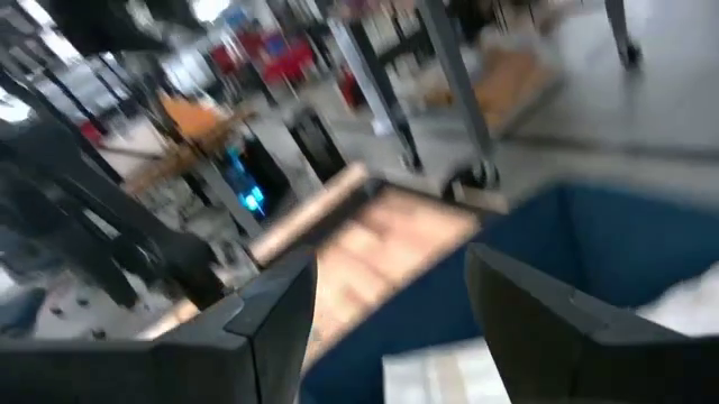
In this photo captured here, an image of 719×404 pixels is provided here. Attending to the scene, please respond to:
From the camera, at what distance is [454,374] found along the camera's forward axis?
293mm

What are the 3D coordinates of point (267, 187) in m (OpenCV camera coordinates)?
(-0.693, -0.103, 2.789)

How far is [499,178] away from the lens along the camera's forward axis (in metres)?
1.782

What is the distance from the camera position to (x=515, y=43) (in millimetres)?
1813

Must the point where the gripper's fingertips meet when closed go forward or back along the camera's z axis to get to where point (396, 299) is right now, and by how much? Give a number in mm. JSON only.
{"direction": "forward", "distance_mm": 198}

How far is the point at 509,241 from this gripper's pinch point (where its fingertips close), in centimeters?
25.0

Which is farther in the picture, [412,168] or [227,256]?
[412,168]

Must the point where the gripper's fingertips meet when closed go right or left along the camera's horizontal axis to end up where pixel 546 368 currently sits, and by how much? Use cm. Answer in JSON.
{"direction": "right", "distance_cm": 2.5}

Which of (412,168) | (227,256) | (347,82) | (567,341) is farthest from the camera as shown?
(347,82)

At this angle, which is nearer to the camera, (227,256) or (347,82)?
(227,256)

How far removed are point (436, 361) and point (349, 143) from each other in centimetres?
304.6

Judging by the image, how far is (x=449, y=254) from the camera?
12.42 inches

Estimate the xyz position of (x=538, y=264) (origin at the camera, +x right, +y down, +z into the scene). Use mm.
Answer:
(165, 58, 334)

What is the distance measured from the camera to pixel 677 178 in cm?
129.2

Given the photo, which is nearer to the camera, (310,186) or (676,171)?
(676,171)

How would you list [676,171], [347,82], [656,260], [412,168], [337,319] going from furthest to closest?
[347,82] → [412,168] → [676,171] → [337,319] → [656,260]

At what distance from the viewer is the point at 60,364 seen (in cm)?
3.4

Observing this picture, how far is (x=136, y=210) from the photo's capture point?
1.794 ft

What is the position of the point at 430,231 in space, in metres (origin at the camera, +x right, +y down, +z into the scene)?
(0.108, 0.046, 0.549)

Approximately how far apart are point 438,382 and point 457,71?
1389mm

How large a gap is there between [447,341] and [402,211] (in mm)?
328

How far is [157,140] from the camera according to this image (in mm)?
1937

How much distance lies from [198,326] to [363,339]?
0.852ft

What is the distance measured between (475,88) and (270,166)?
167.0 cm

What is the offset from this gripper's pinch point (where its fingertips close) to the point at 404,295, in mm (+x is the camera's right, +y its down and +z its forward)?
(29, 61, 200)

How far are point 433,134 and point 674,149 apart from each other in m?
1.377

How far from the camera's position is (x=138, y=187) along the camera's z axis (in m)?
1.841
